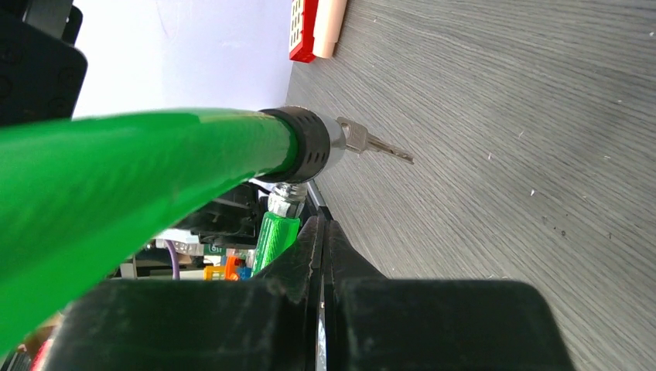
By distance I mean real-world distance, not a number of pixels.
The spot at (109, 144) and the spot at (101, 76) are 67.8 centimetres apart.
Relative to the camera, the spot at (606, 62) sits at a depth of 14.3 centimetres.
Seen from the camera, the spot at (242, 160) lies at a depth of 5.9 centimetres.
